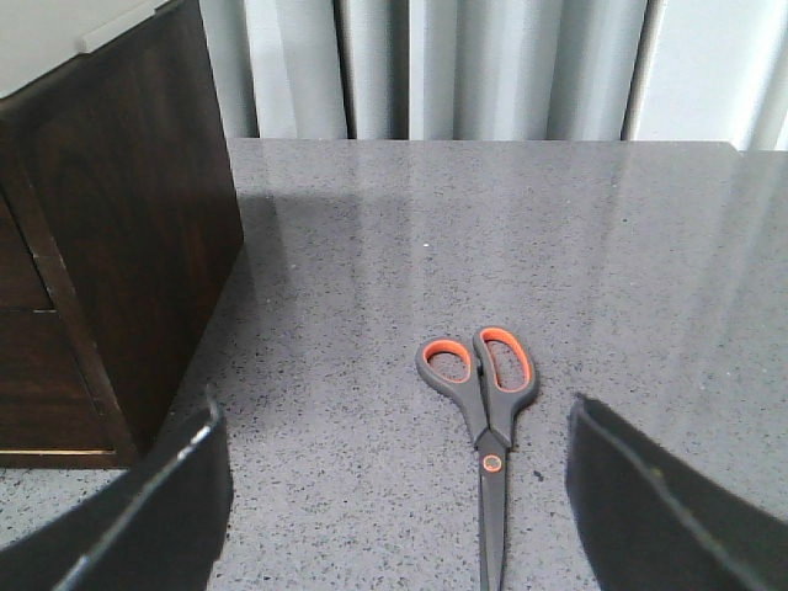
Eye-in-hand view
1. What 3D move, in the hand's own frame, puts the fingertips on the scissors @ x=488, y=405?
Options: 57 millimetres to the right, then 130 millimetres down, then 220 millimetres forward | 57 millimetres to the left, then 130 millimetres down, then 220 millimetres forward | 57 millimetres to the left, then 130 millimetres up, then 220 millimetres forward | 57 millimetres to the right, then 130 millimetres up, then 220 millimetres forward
57 millimetres to the right, then 130 millimetres down, then 220 millimetres forward
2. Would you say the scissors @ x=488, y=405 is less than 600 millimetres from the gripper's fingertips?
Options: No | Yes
Yes
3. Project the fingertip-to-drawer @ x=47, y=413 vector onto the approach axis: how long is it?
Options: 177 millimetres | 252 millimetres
177 millimetres
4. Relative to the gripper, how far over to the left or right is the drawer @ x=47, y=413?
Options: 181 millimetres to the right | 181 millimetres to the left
181 millimetres to the left
